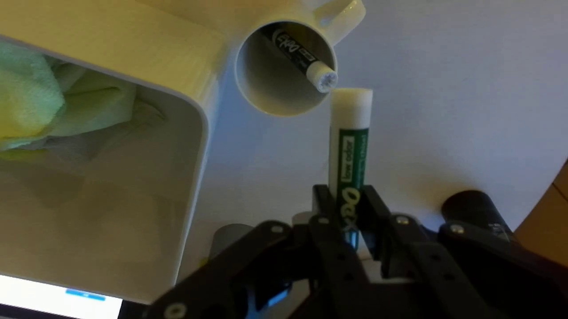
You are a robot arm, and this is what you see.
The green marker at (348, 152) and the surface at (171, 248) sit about 358 mm from each other.
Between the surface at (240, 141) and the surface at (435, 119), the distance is 248 mm.
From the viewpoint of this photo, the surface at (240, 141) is 433 mm away.
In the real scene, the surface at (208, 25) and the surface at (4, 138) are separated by 209 mm, point to point.
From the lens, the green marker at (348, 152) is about 151 mm away.
